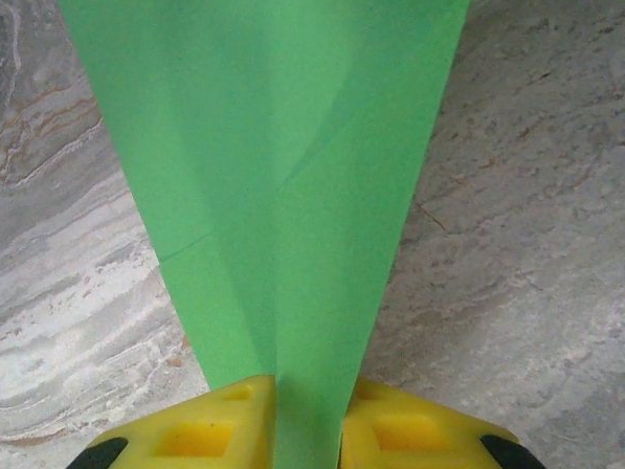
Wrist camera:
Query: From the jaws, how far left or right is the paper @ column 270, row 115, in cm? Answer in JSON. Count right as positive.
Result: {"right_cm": -0.8}
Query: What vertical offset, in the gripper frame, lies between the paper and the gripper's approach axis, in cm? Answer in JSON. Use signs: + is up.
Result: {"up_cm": 5.5}
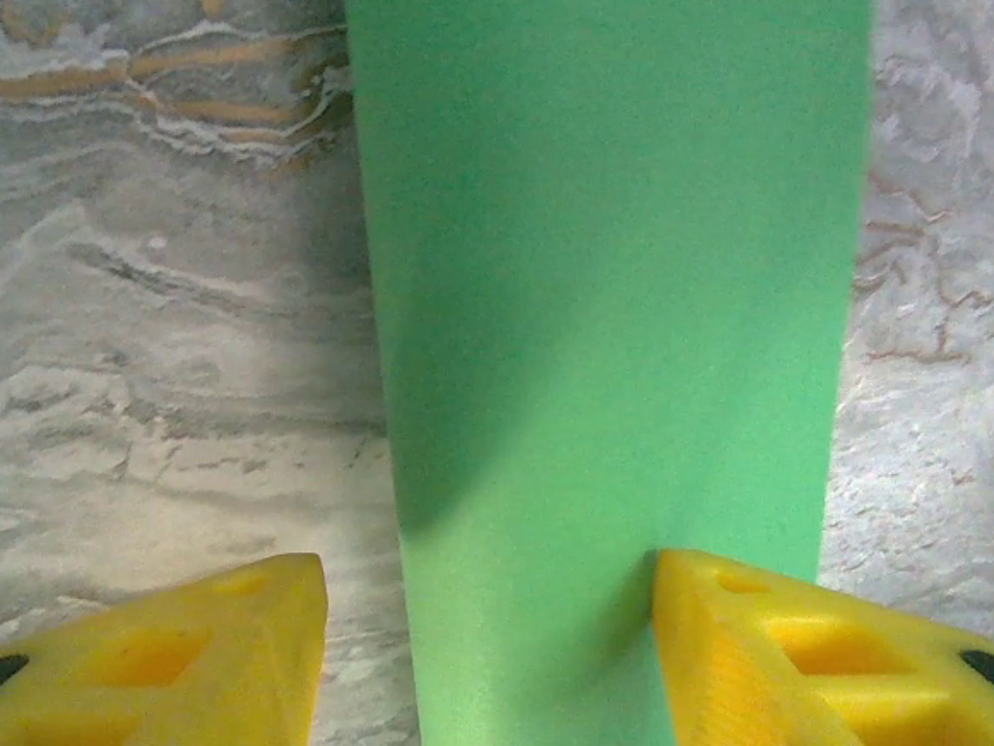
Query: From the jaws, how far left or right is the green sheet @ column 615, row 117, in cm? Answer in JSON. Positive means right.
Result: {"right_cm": 1.8}
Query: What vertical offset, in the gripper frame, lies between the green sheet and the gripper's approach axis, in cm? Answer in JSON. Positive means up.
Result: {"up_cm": 5.9}
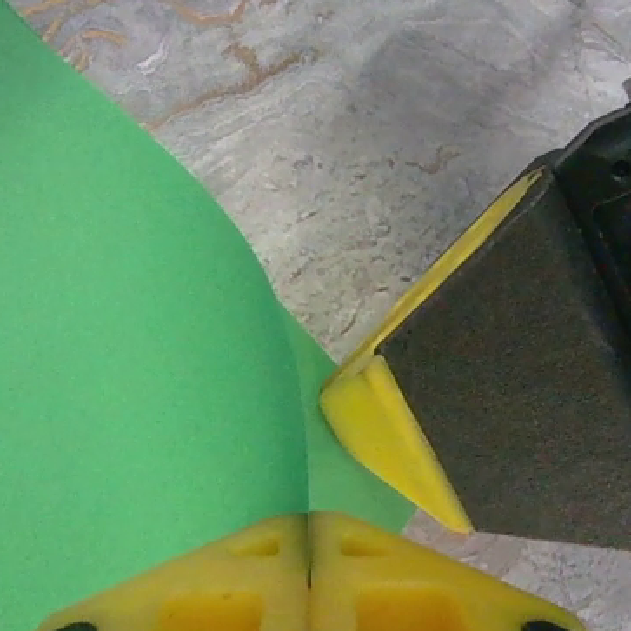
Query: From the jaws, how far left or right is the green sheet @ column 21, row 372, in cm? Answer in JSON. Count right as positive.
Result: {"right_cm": -5.1}
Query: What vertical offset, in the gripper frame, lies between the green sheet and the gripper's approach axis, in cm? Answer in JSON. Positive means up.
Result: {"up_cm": 0.7}
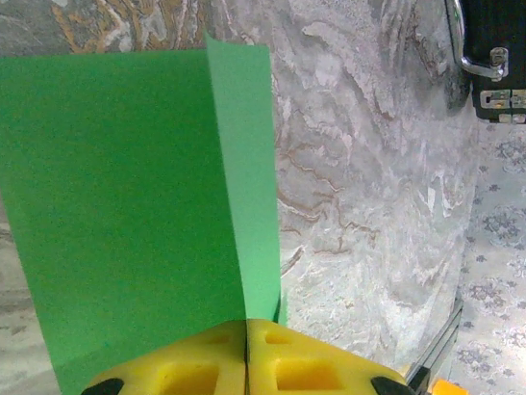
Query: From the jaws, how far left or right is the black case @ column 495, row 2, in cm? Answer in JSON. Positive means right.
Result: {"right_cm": 18.6}
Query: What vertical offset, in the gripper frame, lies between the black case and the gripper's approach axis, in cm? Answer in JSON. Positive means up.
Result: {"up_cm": 8.3}
